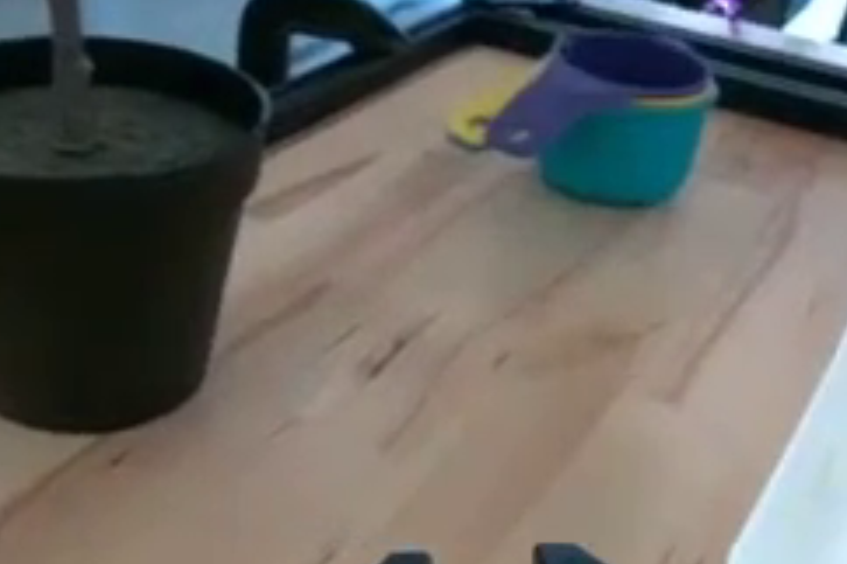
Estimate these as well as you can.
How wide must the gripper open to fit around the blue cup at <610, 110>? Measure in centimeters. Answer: ~8.8 centimeters
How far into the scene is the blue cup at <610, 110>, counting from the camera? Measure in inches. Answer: ~20.9 inches
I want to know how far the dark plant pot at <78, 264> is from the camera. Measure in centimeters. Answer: ~32.9 centimeters
